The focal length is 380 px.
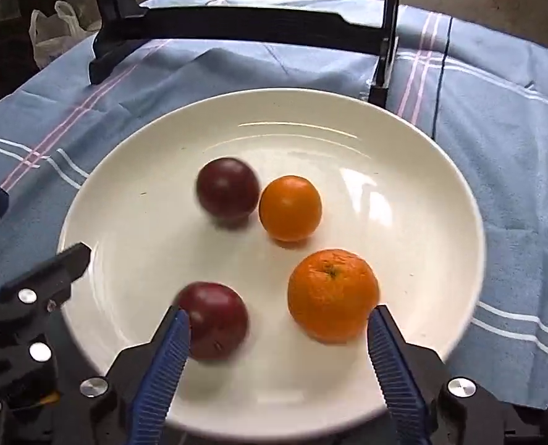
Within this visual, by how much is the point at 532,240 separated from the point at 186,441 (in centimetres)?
25.3

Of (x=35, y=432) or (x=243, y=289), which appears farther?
(x=243, y=289)

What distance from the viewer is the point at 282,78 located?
378 millimetres

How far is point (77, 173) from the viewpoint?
296 mm

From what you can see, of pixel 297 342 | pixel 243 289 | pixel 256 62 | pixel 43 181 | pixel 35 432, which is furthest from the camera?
pixel 256 62

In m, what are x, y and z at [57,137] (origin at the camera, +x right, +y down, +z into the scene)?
(-0.220, -0.086, 0.336)

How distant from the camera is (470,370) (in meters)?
0.176

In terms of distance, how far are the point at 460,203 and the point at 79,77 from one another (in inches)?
17.91

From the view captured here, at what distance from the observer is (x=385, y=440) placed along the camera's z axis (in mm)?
157

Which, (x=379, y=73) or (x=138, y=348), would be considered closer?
(x=138, y=348)

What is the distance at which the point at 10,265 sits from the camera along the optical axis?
234mm

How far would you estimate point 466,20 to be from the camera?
32.32 inches

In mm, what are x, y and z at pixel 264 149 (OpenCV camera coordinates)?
(-8, -56, 290)

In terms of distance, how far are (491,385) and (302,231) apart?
14.0cm

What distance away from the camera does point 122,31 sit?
0.428 meters

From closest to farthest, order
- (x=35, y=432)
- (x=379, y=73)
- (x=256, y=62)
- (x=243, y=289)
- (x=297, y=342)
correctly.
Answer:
(x=35, y=432), (x=297, y=342), (x=243, y=289), (x=379, y=73), (x=256, y=62)

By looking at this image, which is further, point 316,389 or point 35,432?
point 316,389

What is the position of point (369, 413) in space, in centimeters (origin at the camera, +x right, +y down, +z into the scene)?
(3.8, 7.8, 13.8)

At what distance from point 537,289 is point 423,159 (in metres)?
0.118

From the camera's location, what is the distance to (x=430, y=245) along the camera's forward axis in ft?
0.711

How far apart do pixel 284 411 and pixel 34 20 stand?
1.323 metres

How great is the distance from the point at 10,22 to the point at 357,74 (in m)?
1.584

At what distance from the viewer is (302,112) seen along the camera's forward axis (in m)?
0.292
